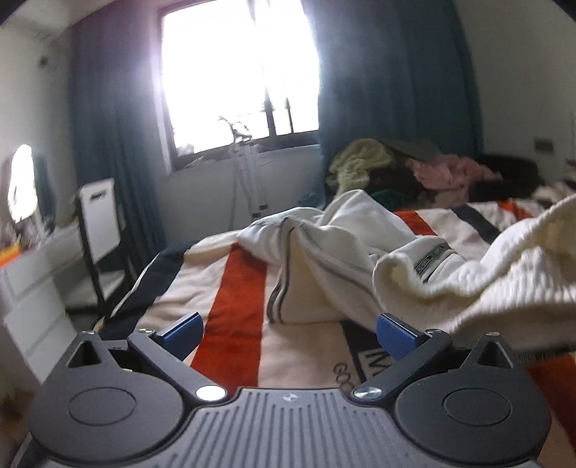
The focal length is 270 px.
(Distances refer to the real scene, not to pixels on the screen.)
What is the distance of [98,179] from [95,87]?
72.8 cm

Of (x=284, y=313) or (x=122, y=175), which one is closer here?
(x=284, y=313)

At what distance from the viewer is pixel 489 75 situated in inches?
51.66

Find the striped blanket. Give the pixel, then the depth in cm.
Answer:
(234, 306), 43.2 cm

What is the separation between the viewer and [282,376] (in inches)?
11.32

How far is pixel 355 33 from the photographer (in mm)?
1361

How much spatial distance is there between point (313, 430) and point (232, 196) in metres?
1.809

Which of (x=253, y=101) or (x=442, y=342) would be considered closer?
(x=442, y=342)

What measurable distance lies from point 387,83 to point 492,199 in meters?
1.049

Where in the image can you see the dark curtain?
(396, 90)

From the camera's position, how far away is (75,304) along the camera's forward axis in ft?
3.462

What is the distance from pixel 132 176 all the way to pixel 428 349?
193.6 cm

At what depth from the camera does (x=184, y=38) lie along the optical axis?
1.459 metres

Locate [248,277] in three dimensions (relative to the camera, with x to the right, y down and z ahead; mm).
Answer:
(-87, 52, 524)

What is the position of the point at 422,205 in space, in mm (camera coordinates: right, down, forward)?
(678, -238, 1285)

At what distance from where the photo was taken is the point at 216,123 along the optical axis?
5.721 ft

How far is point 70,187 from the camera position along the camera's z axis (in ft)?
4.686

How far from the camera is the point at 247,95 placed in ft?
5.555

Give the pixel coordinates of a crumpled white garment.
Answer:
[334,252]

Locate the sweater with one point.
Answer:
[485, 281]
